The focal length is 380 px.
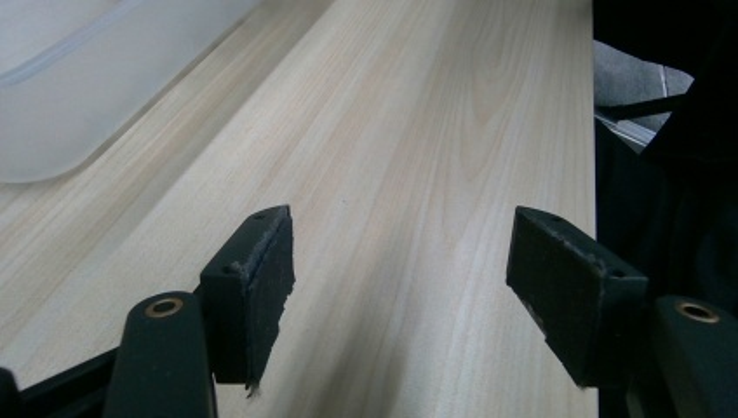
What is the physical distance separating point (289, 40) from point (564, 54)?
0.19 metres

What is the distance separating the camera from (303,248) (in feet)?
0.48

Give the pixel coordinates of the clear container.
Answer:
(79, 105)

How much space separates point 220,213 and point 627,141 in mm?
1421

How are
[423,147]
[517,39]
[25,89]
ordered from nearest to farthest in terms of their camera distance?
[25,89], [423,147], [517,39]

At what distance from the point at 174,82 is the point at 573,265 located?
0.577ft

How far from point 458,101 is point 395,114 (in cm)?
4.1

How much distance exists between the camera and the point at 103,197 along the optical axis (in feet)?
0.46

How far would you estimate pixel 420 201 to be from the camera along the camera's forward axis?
0.562 ft

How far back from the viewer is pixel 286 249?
9.3cm

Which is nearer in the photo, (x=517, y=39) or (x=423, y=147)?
(x=423, y=147)

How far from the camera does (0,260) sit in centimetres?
12.1

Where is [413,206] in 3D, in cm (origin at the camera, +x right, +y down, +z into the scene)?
(2.0, -0.1, 16.9)

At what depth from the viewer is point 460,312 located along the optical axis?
0.487ft

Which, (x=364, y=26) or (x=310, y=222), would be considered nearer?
(x=310, y=222)

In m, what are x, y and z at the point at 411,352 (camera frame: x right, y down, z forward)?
(0.015, 0.052, 0.136)

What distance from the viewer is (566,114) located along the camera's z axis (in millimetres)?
229

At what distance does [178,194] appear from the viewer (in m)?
0.15
